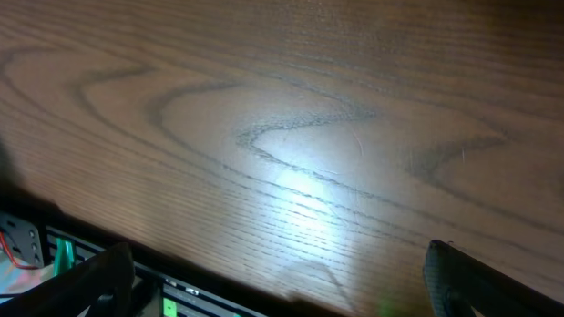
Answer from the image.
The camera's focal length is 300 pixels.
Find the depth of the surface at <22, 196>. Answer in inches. 14.9 in.
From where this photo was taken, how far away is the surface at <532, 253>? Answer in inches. 8.3 in.
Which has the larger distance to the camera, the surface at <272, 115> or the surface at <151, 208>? The surface at <151, 208>.
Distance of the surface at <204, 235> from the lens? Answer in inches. 11.9 in.
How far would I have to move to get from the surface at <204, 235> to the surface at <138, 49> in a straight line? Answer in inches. 7.4 in.
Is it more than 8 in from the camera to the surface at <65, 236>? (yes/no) Yes.
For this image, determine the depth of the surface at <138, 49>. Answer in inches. 10.2 in.
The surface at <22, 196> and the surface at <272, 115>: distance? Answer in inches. 14.7 in.
